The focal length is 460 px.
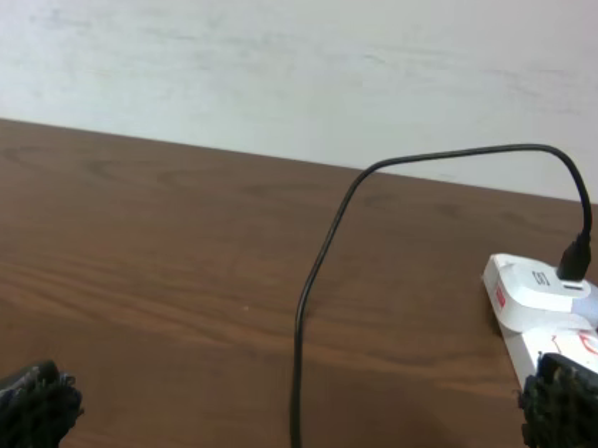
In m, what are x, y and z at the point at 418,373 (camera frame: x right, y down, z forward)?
(0.080, 0.100, 0.310)

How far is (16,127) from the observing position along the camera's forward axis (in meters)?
0.640

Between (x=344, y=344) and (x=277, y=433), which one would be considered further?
(x=344, y=344)

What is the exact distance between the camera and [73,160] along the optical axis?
56.0cm

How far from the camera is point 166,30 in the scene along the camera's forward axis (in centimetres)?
56.8

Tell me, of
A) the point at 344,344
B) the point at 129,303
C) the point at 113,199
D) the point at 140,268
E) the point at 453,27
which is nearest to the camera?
the point at 344,344

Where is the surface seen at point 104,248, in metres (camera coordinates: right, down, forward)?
(-0.173, 0.022, 0.409)

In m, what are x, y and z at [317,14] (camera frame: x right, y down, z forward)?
(0.021, -0.242, 0.539)

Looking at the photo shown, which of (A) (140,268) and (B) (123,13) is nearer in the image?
(A) (140,268)

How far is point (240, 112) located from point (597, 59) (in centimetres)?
42.3

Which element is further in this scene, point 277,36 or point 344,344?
point 277,36

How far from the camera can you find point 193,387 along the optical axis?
287 mm

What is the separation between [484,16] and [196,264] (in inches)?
16.32

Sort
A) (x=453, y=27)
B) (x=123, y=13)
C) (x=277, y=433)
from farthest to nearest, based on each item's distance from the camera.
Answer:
(x=123, y=13) → (x=453, y=27) → (x=277, y=433)

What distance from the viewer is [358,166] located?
626 millimetres

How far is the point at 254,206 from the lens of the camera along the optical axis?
1.617 feet

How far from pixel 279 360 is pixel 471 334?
14.7 cm

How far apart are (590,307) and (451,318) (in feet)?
0.303

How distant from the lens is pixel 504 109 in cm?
56.7

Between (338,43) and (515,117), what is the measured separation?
0.769ft

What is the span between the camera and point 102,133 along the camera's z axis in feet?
2.119

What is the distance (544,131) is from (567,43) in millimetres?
103

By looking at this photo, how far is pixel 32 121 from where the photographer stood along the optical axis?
656 mm
